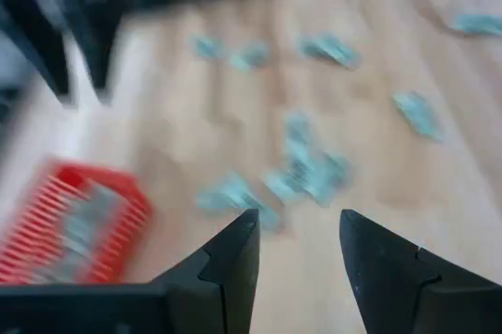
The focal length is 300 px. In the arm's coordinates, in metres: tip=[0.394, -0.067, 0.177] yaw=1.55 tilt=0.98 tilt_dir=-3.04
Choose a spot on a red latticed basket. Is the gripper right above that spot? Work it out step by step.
Red latticed basket: at (46, 254)
Spot straight below the gripper: (326, 310)
Error right in the picture: about -0.281 m
Error up in the picture: about 0.061 m
Picture right, in the arm's axes = (cos(yaw), sin(yaw)) = (cos(1.55), sin(1.55)) = (0.021, 1.000)
Picture up, in the arm's axes = (-sin(yaw), cos(yaw)) = (-1.000, 0.021)
Move = error right * picture right + error up * picture up = -0.281 * (0.021, 1.000) + 0.061 * (-1.000, 0.021) = (-0.067, -0.280) m
Target = tip + move = (0.394, -0.067) + (-0.067, -0.280) = (0.327, -0.347) m
Length of the move = sqrt((-0.067)^2 + (-0.280)^2) = 0.288 m
Lined up (within 0.02 m)? 0.288 >= 0.02, so no
